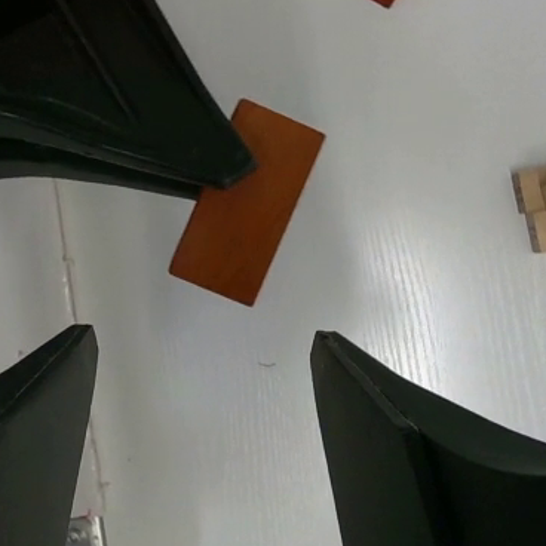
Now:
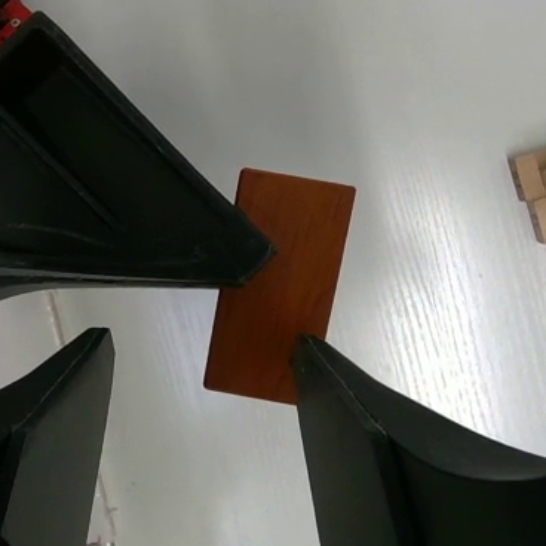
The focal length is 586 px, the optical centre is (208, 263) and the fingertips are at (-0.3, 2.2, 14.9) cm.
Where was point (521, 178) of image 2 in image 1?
[523, 192]
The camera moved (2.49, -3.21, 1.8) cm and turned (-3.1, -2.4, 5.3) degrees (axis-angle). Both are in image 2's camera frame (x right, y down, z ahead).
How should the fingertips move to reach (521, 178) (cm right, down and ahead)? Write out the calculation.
Match in image 1: (523, 192)
Lens distortion: small
Without the rotation = (523, 192) rotated by (3.1, 2.4, -5.3) degrees = (549, 126)
Shift in y = 126 - 178 = -52 px
Pixels from centre = 126 - 263 = -137 px
Depth = (focal length * move down - pixels from centre * move ahead) / shift = (586 * (-3.21) - (-137) * 1.8) / (-52) = (-1881.06 - (-246.6)) / (-52) = -1634.46 / (-52) = 31.4 cm
Right of the camera ~ 17.0 cm
Down from the camera ~ -4.6 cm
From the fingertips = (right, down, depth) - fingertips = (17.0, -4.6, 31.4) - (-0.3, 2.2, 14.9) = (17.3, -6.8, 16.5) cm
Between the fingers? no
